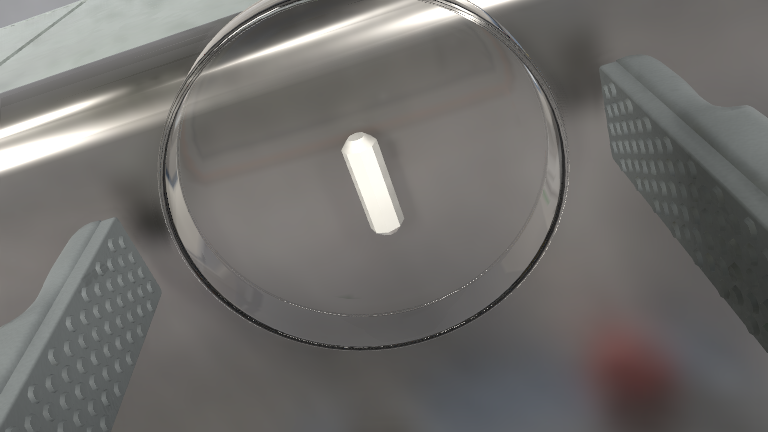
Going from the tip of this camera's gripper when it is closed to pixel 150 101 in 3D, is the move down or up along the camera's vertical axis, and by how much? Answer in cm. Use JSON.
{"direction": "up", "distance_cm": 1.9}

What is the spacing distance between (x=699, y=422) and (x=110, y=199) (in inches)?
7.19

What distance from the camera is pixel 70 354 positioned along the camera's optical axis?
0.12m

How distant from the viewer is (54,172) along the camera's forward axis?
6.06 inches

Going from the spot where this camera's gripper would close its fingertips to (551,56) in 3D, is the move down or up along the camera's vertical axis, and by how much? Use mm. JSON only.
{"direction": "up", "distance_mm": 28}

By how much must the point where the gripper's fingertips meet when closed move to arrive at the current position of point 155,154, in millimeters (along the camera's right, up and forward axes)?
(-47, 8, 7)

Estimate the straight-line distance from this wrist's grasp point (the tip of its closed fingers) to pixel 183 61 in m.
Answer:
0.05

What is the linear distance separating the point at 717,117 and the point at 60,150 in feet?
0.43

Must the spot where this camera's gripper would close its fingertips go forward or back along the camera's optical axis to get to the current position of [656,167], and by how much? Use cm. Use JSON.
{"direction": "back", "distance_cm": 3.1}

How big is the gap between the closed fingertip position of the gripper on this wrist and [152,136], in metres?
0.05

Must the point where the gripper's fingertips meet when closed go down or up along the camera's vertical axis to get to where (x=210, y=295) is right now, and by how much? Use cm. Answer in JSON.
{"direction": "down", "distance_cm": 2.7}

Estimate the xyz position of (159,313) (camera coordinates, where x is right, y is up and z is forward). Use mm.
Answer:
(-58, -25, 176)

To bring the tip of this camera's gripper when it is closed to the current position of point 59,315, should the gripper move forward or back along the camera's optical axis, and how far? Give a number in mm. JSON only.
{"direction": "back", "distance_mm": 29}

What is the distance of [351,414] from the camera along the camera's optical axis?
0.20m

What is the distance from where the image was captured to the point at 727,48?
14.8 cm

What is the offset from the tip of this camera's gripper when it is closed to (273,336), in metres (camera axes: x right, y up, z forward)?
(-0.025, -0.039, 0.036)

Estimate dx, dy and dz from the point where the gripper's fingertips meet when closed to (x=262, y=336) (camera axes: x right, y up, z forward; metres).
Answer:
(-0.028, -0.038, 0.036)

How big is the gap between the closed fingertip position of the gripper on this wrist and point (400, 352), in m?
0.06

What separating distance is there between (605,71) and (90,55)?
1.687 ft

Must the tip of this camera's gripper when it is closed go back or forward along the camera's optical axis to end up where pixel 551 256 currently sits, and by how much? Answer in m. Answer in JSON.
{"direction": "forward", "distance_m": 0.028}
